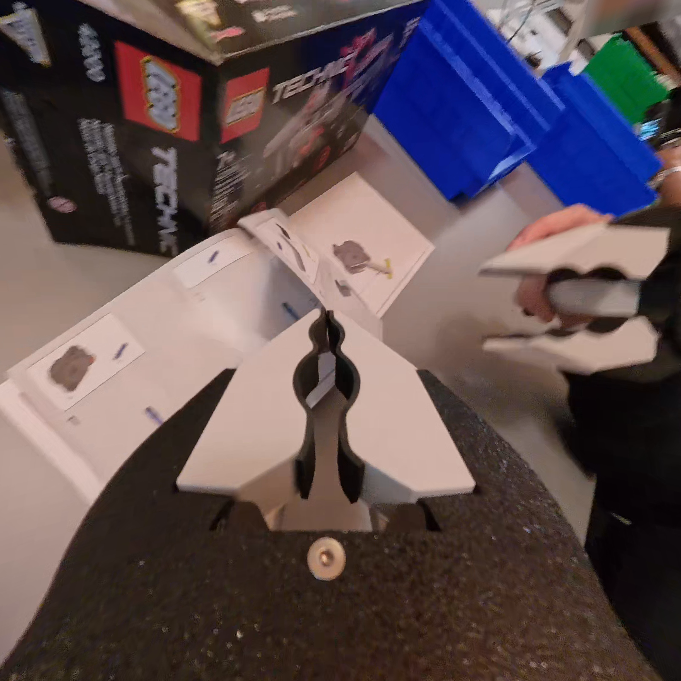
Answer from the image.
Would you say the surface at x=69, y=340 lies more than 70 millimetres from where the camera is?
Yep.

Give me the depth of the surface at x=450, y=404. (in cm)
8.6 centimetres.

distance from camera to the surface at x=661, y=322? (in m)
0.182 metres.

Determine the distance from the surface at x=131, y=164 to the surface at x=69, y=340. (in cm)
10.5 centimetres.

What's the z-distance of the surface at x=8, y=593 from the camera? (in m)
0.135 metres.

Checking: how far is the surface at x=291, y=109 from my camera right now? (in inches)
7.5 inches.

